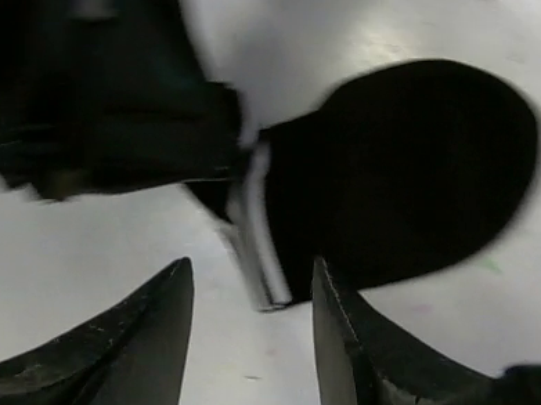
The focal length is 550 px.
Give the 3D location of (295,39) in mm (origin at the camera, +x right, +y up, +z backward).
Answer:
(10, 68, -226)

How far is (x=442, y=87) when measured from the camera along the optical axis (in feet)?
0.680

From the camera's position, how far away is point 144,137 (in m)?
0.184

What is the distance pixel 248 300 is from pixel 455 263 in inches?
3.38

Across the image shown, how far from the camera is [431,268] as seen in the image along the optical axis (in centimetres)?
20.9

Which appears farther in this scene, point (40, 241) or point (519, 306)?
point (40, 241)

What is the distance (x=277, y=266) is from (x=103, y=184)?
3.36 inches

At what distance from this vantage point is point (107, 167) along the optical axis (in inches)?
6.86

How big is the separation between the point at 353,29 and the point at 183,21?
0.258ft

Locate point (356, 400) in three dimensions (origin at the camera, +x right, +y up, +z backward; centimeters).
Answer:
(1.2, -2.7, -7.4)

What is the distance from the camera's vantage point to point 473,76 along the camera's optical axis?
0.670 ft

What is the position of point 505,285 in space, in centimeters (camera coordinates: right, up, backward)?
(8.8, -3.1, -20.2)

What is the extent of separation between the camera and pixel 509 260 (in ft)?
0.663

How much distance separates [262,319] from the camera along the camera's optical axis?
0.754ft

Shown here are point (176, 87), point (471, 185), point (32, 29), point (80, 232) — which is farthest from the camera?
point (80, 232)

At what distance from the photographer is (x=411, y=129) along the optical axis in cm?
21.0

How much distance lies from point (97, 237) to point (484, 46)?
18.5 cm

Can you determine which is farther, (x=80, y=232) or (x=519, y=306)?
(x=80, y=232)

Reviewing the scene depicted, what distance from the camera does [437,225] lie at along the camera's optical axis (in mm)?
207

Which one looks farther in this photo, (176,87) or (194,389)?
(194,389)

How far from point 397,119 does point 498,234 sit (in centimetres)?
5.8

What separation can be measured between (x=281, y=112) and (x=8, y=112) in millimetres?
117

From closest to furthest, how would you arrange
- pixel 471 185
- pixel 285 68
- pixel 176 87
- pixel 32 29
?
pixel 32 29, pixel 176 87, pixel 471 185, pixel 285 68
